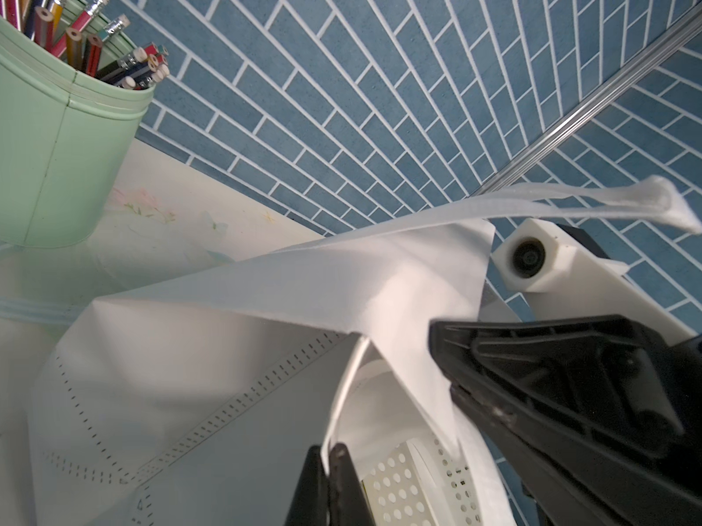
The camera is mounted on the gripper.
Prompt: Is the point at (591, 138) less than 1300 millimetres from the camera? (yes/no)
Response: Yes

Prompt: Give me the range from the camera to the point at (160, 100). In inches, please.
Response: That's 16.2 inches.

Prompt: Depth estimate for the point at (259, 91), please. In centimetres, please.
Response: 46.0 centimetres or so.

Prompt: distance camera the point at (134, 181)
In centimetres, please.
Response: Around 35.9 centimetres.

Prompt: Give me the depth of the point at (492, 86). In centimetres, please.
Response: The camera is 62.7 centimetres from the point at (492, 86).

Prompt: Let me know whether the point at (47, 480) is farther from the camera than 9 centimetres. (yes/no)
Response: Yes

